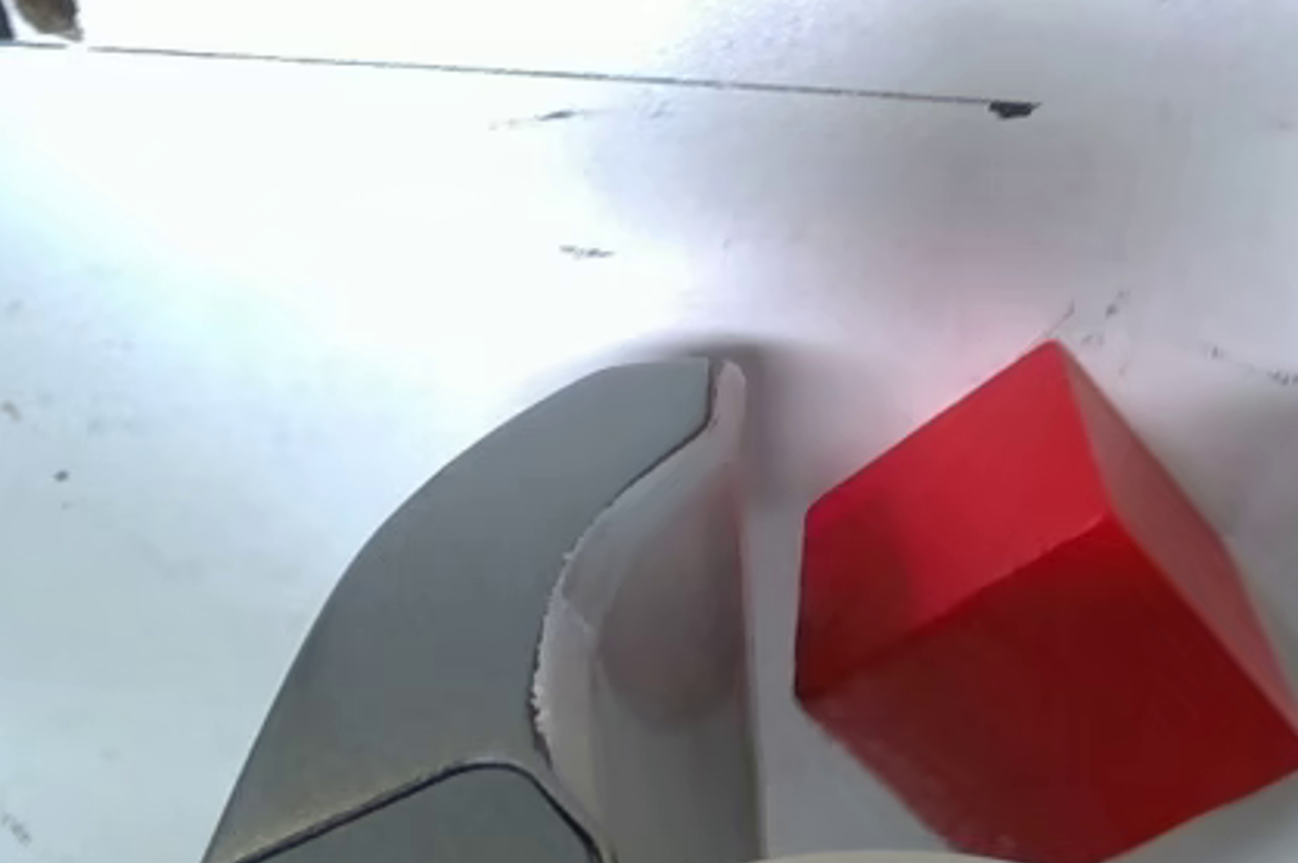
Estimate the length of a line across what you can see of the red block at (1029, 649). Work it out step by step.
Physical size ≈ 5.3 cm
Opposite edges: (892, 447), (1156, 834)
Size in the image = sqrt((1156 - 892)^2 + (834 - 447)^2) = 468 px
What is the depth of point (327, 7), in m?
0.138
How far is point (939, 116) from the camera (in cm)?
13.6
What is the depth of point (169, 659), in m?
0.193
